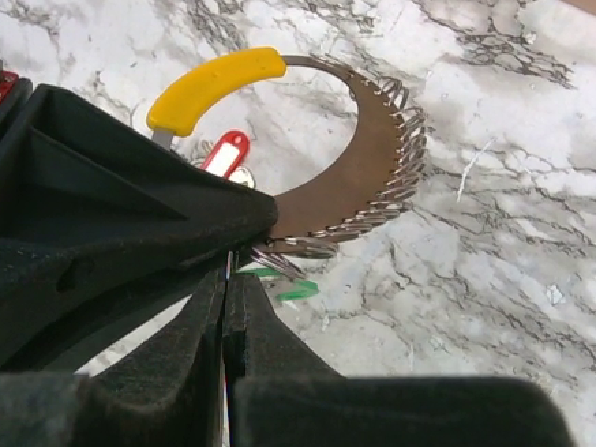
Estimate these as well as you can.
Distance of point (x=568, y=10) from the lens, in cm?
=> 31.4 centimeters
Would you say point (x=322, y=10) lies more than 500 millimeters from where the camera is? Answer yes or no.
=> No
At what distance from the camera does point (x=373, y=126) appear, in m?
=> 0.229 meters
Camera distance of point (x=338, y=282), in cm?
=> 34.2 centimeters
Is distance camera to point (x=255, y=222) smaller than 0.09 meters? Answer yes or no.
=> No
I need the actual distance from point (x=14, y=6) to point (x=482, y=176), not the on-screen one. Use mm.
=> 430 millimeters
